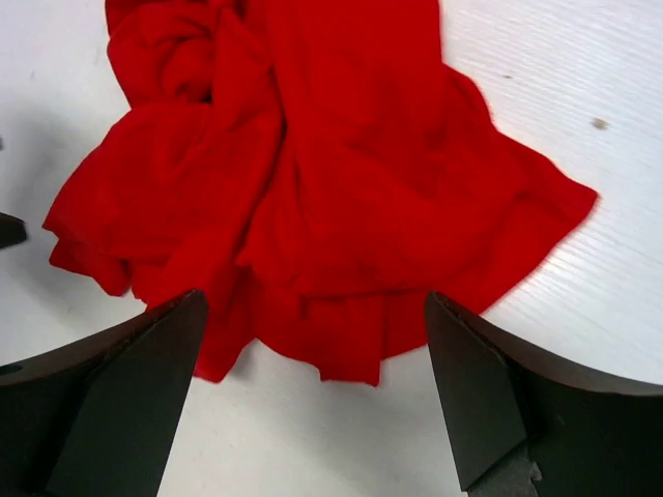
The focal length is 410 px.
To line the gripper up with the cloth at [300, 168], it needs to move 0.010 metres to the left.
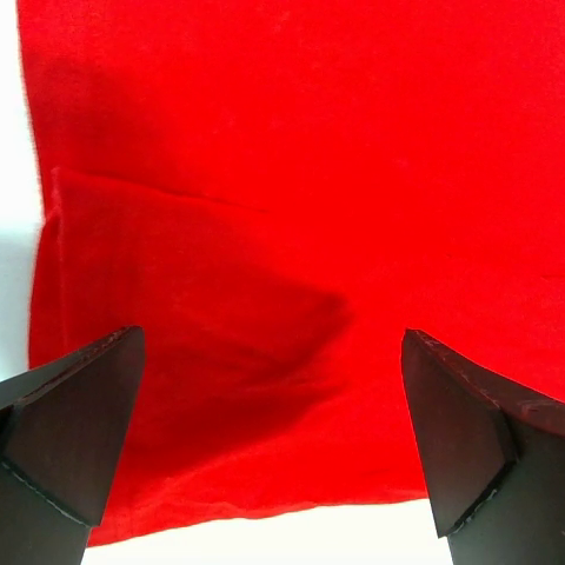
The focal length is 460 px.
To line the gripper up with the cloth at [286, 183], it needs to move 0.005 metres to the right.
